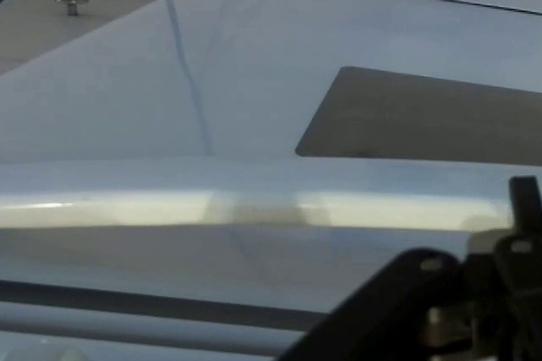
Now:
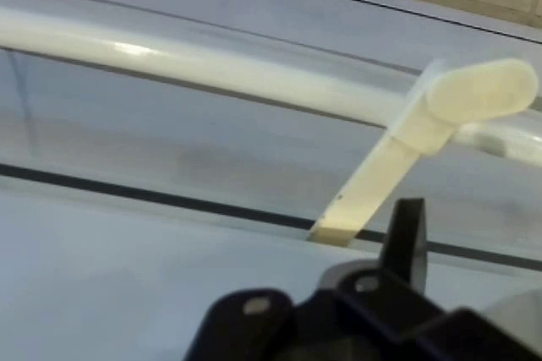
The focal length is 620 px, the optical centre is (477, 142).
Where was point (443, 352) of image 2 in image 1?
on the gripper
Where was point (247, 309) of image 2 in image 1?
on the gripper
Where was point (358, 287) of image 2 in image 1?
on the gripper
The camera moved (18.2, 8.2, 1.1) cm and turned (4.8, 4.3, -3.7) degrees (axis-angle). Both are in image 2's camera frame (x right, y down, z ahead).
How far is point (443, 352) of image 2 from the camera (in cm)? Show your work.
In image 1: it moves with the camera, so can't triangulate
Depth by eye ~ 8.9 cm
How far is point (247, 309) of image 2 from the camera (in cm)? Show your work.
In image 1: it moves with the camera, so can't triangulate
Depth by eye ~ 10.5 cm
